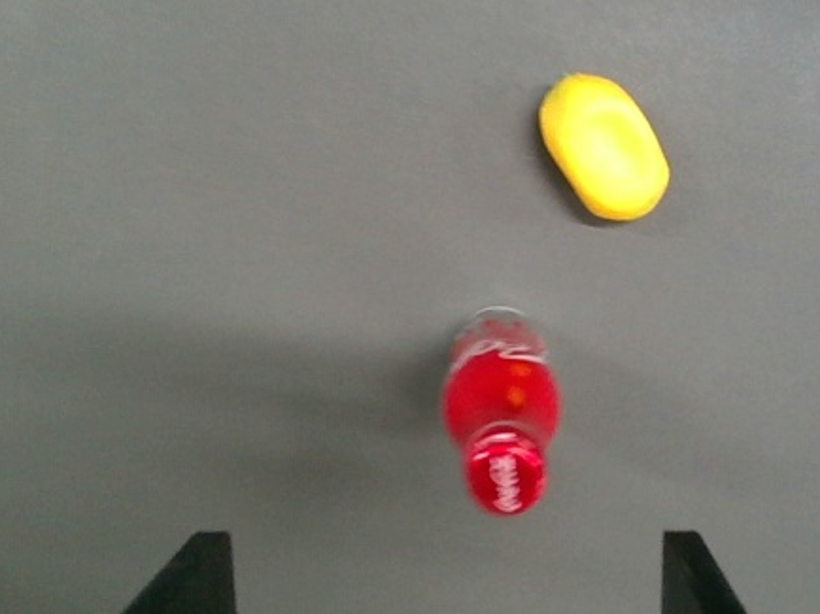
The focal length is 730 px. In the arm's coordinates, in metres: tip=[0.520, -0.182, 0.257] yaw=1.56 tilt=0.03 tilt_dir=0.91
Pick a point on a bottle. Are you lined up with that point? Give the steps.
Bottle: pixel (499, 390)
Where the gripper would land: (455, 372)
Error right in the image ~ 0.018 m
Error up in the image ~ -0.001 m
Image right, in the arm's axes = (cos(yaw), sin(yaw)) = (cos(1.56), sin(1.56)) = (0.011, 1.000)
Image up, in the arm's axes = (-sin(yaw), cos(yaw)) = (-1.000, 0.011)
Move = error right * image right + error up * image up = 0.018 * (0.011, 1.000) + (-0.001) * (-1.000, 0.011) = (0.001, 0.018) m
Goal = tip + move = (0.520, -0.182) + (0.001, 0.018) = (0.521, -0.164) m
Distance to move = sqrt(0.001**2 + 0.018**2) = 0.018 m
Lined up (within 0.02 m)? 0.018 < 0.02, so yes
